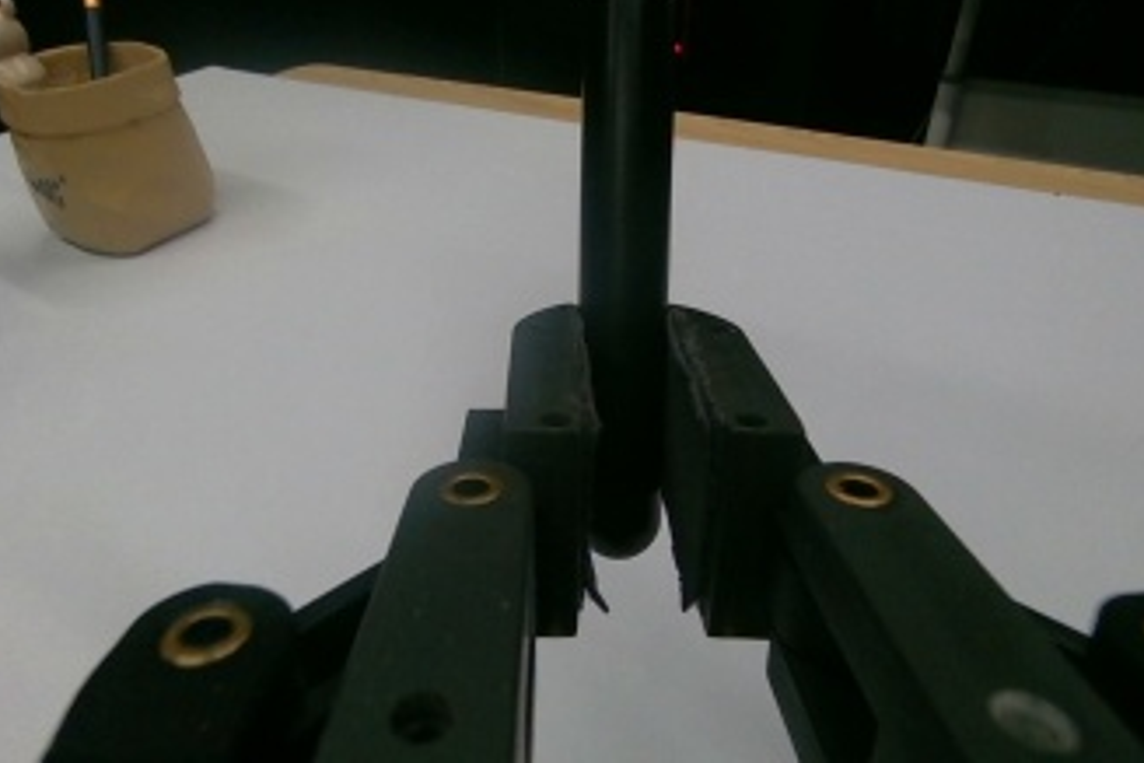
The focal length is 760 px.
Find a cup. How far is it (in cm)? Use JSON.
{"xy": [117, 169], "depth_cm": 32.3}
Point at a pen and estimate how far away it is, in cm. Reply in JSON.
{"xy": [99, 50], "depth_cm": 34.6}
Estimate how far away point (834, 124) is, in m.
1.658
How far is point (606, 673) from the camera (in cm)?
16.2
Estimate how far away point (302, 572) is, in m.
0.189
